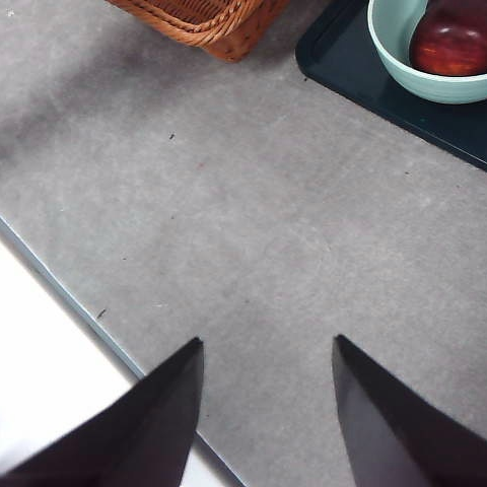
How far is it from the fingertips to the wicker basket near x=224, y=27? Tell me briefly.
Looks like 28.3 cm.
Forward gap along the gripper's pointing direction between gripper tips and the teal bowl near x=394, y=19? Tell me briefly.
25.3 cm in the pointing direction.
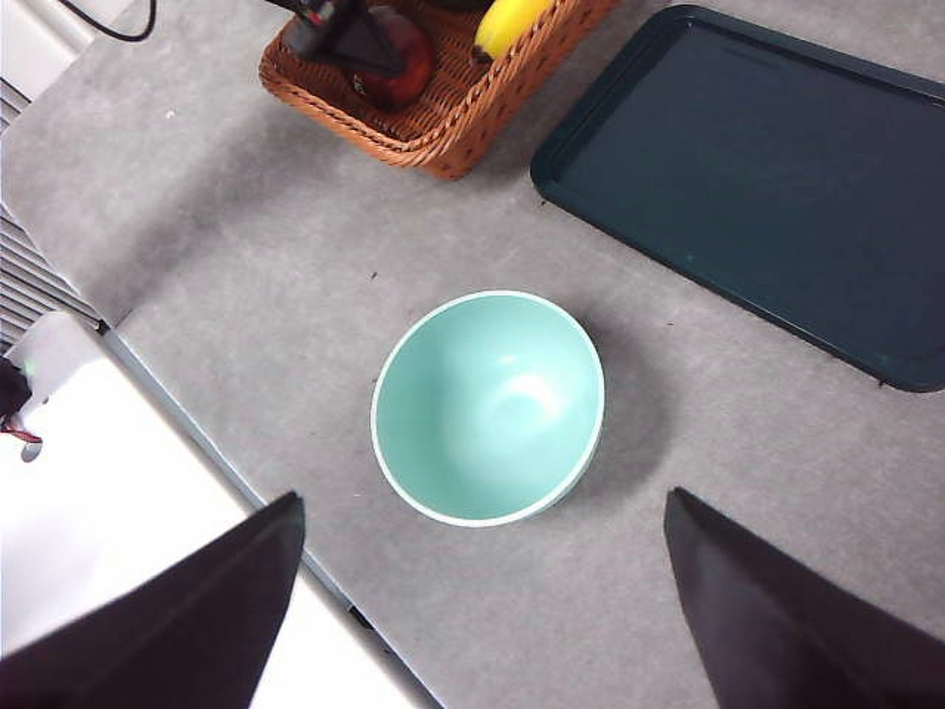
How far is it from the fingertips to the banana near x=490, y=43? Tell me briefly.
Looks like 38.0 cm.
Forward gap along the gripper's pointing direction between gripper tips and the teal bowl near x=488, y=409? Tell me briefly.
23.9 cm in the pointing direction.
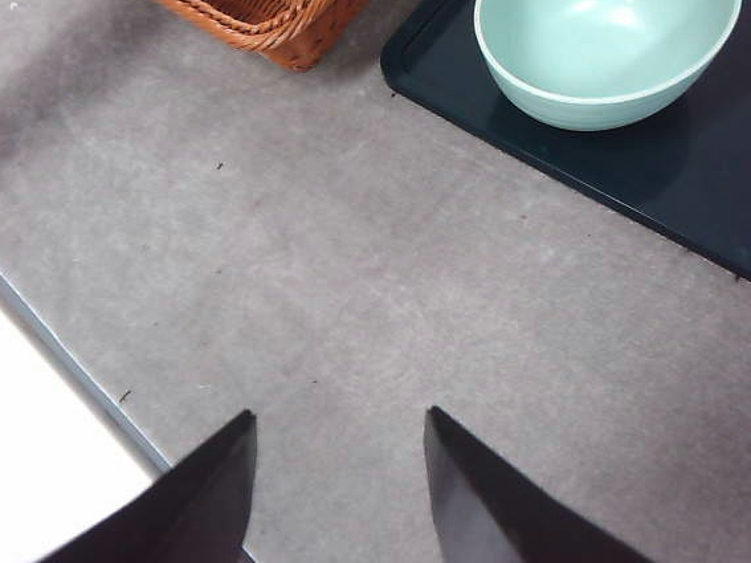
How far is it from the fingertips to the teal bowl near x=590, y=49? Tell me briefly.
Looks like 31.0 cm.
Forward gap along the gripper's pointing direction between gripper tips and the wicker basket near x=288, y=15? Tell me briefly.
27.0 cm in the pointing direction.
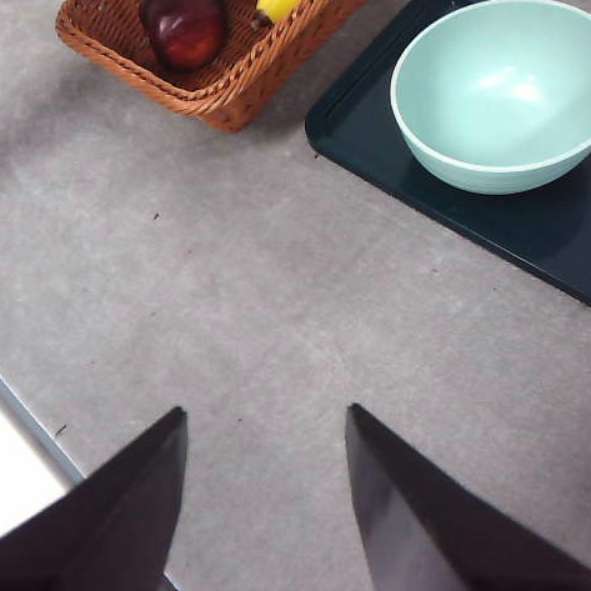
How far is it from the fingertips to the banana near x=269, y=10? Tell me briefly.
Looks like 35.4 cm.
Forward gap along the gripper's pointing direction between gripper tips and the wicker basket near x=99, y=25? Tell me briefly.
38.9 cm in the pointing direction.
